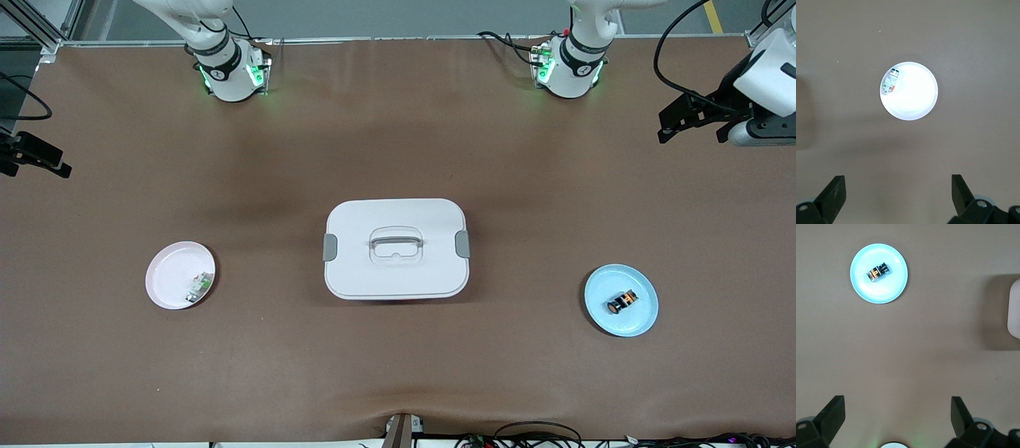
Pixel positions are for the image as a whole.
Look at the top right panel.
Prompt: What distance is the plate at (914, 98) from the camera at?
(A) 23.3 in
(B) 12.4 in
Response: A

Prompt: Estimate how far from the lens pixel (885, 125) is.
(A) 23.9 in
(B) 13.5 in
Response: A

Prompt: Next, the distance between the plate at (914, 98) and pixel (885, 125).
(A) 2.2 in
(B) 8.1 in
(C) 3.4 in
(D) 5.2 in
Response: D

Prompt: what is distance of pixel (903, 161) to the camera
(A) 24.4 in
(B) 13.7 in
Response: A

Prompt: distance camera pixel (871, 203)
(A) 25.3 in
(B) 35.5 in
Response: A

